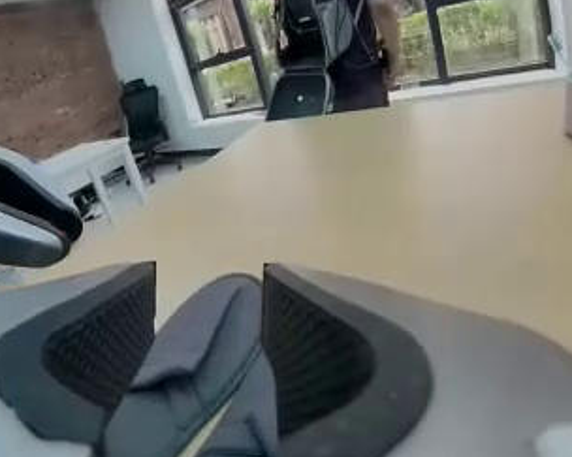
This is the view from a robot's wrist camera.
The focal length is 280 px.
* **distance camera to the spot at pixel x=113, y=72:** 2.7 metres
* **spatial distance the spot at pixel x=475, y=158 to the spot at pixel x=441, y=190:** 0.1 metres
* **the spot at pixel x=463, y=85 depth (from camera):** 1.9 metres
* **range to the spot at pixel x=185, y=10:** 2.3 metres
* **estimated 3D distance, the spot at pixel x=155, y=66 to the spot at pixel x=46, y=25:** 1.4 metres
* **farther one between the spot at pixel x=441, y=190 and the spot at pixel x=155, y=66:** the spot at pixel x=155, y=66
